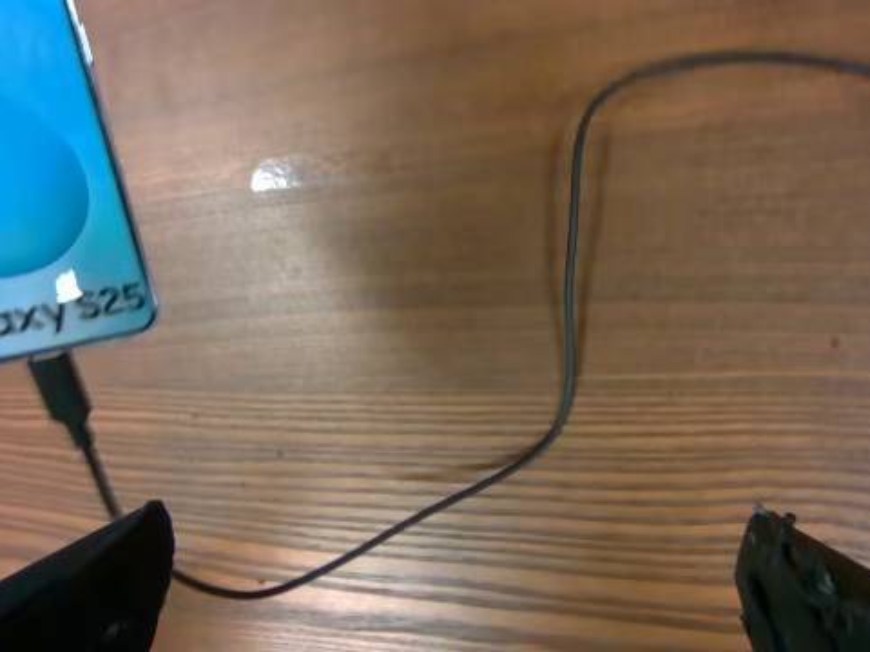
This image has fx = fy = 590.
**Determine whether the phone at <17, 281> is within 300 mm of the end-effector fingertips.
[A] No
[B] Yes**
[B]

